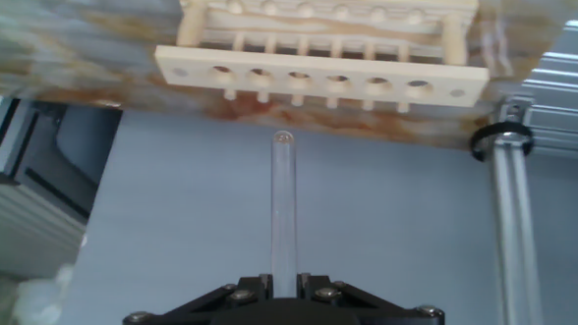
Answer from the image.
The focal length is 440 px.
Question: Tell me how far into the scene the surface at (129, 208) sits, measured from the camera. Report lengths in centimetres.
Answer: Close to 67.8 cm.

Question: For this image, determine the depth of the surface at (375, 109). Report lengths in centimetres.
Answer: The surface at (375, 109) sits about 50.8 cm away.

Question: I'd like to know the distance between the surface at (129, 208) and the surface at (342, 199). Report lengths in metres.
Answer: Straight line: 0.328 m.

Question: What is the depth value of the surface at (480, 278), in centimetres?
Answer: That's 65.4 cm.

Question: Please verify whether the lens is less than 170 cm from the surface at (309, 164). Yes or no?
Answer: yes

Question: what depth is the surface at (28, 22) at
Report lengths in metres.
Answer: 0.436 m, roughly.

